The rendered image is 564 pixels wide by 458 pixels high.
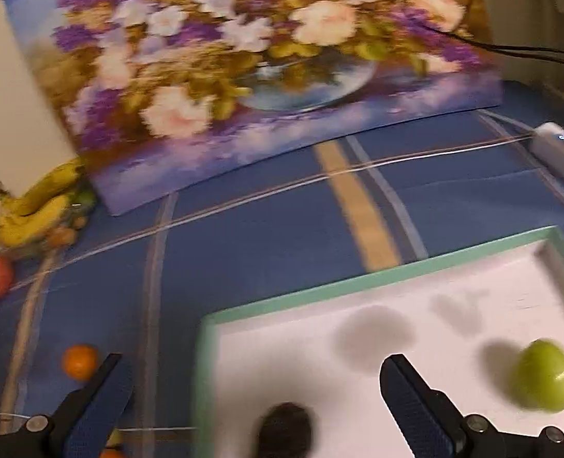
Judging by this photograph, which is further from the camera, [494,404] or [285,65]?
[285,65]

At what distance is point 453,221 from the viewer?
24.9cm

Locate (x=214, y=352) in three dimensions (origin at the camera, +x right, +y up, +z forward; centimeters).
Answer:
(-4.8, -8.9, 21.4)

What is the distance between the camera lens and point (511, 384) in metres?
0.149

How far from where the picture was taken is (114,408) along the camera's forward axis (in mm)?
77

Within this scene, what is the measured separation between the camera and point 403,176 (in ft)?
0.993

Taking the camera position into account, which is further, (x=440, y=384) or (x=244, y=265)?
(x=244, y=265)

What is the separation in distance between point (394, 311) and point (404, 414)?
0.139m

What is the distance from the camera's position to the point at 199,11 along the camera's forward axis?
0.942 ft

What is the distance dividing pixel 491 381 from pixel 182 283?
10.56 inches

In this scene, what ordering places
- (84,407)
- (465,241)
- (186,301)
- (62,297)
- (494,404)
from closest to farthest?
(84,407) → (494,404) → (465,241) → (186,301) → (62,297)

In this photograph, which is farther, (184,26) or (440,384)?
(184,26)

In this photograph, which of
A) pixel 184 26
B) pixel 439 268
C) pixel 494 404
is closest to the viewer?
pixel 494 404

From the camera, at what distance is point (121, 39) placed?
289 millimetres

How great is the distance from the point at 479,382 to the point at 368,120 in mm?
315

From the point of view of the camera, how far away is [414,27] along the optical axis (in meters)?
0.308

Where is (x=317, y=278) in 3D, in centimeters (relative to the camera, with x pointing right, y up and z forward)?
(2.8, -3.8, 24.7)

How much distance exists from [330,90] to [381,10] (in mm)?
126

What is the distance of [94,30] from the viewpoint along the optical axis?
276mm

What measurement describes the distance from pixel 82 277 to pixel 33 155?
25.7 centimetres

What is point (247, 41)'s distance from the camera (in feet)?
1.027

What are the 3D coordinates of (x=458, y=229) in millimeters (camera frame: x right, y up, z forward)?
(150, 3, 242)

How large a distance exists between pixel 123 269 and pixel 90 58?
0.868 ft
